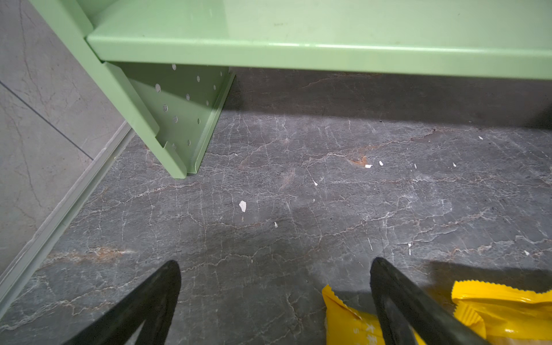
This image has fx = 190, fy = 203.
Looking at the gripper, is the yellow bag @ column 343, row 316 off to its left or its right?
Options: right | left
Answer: right
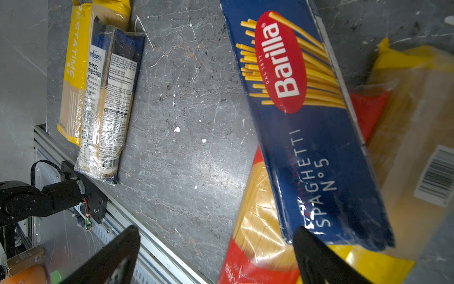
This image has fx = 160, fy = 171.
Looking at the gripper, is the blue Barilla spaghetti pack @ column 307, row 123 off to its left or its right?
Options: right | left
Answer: right
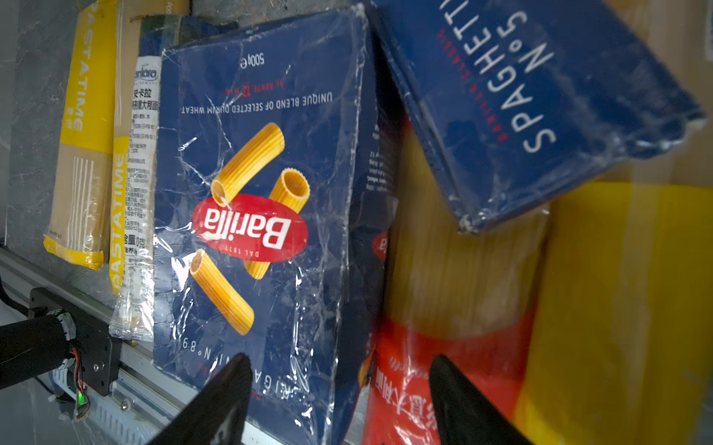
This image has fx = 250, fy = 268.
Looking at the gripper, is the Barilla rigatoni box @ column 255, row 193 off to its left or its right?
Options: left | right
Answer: left
